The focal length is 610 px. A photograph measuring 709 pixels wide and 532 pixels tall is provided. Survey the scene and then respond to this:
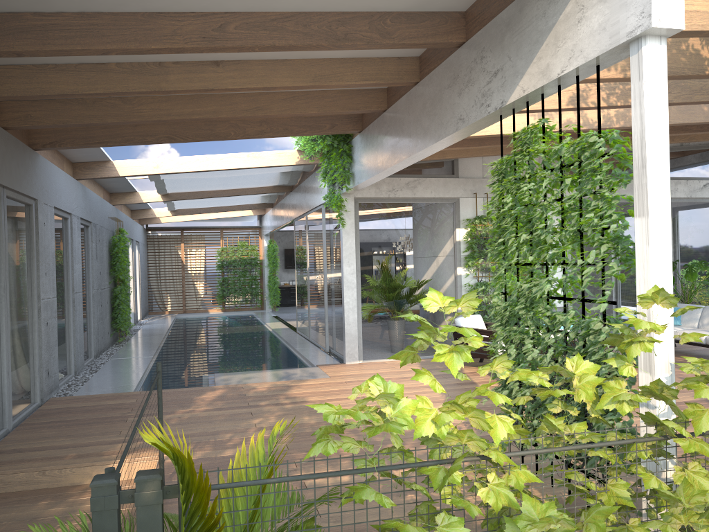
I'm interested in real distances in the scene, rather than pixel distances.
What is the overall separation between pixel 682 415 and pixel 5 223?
628cm

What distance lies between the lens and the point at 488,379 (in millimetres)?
8164

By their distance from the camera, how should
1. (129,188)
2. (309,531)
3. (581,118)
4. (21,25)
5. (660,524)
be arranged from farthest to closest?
(129,188)
(581,118)
(21,25)
(309,531)
(660,524)

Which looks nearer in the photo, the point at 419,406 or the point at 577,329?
the point at 419,406

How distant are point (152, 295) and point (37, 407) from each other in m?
17.0

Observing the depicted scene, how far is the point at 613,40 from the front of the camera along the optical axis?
3.29 m

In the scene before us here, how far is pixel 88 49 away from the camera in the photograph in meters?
4.44

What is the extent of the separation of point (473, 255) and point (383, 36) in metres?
5.67

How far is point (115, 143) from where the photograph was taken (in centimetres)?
770

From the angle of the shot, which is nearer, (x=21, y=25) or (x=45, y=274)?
(x=21, y=25)

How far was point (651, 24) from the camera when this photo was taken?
118 inches

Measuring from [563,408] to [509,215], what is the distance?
2098 mm

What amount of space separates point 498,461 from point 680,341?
0.96m

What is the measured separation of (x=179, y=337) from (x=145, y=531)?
1348cm

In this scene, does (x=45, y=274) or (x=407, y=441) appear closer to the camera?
(x=407, y=441)

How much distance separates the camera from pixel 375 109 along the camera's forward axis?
7287 mm

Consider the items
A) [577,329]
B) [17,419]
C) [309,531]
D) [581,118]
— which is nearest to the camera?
[309,531]

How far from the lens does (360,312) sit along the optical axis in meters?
9.85

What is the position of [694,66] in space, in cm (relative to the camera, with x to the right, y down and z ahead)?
(321, -188, 579)

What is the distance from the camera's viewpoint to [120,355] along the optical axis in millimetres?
11514

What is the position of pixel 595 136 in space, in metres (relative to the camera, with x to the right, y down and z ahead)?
(1.41, -0.76, 3.60)

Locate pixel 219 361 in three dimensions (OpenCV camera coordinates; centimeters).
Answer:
(-240, 171, 1093)

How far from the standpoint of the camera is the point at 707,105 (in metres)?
8.76
